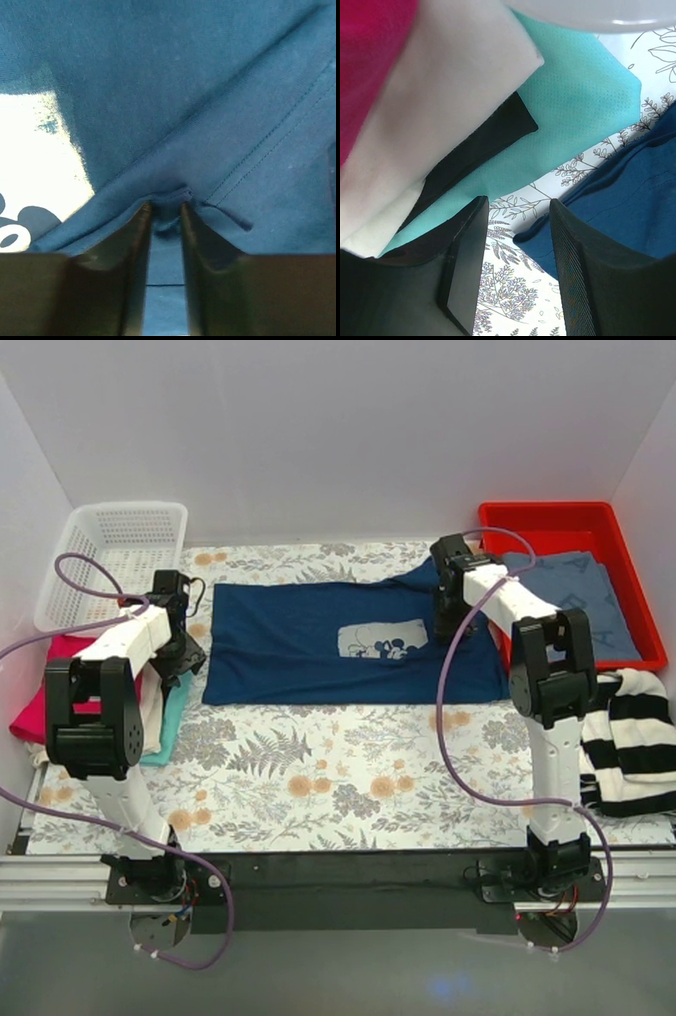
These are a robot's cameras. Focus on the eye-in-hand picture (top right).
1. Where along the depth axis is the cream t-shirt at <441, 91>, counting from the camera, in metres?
I'd estimate 0.108 m.
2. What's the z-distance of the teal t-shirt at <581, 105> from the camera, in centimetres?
I'd say 12.9 cm.
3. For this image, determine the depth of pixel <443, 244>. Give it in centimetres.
Approximately 8.4 cm.
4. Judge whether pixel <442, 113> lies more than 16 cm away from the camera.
nope
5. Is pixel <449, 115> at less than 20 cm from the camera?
yep
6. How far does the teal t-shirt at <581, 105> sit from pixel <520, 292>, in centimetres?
Estimated: 16.8 cm.
